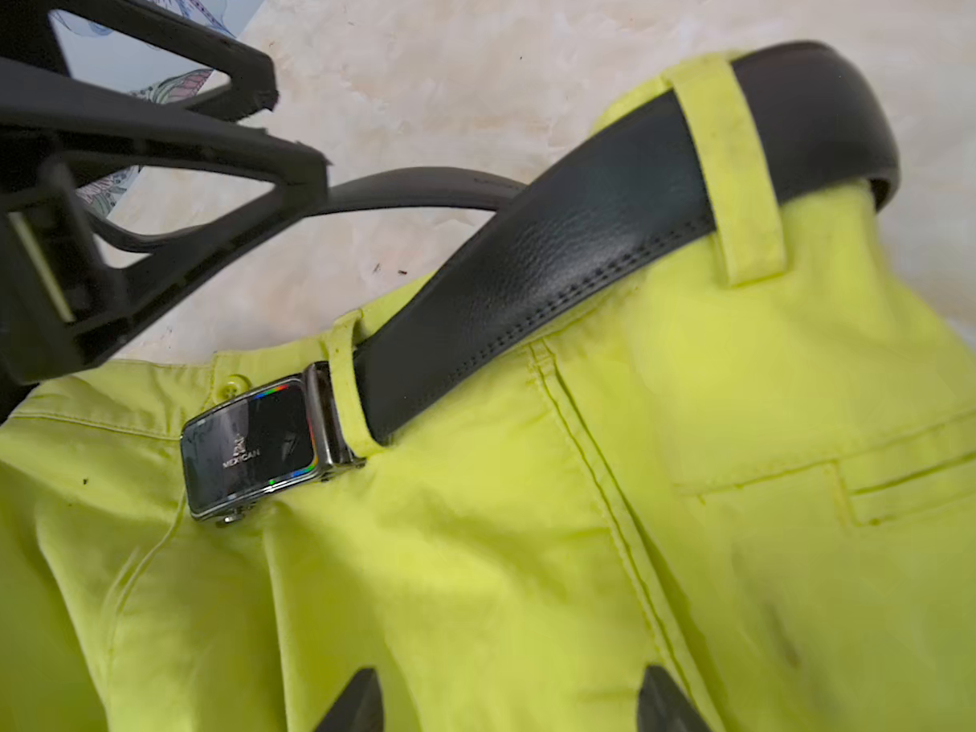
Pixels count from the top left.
Should someone behind the camera, looking the same way, grab the buckle with their left or right hand if they want to reach across their body?
right
Relative to the buckle, is a leftward gripper move in the camera view a move away from or toward it?
toward
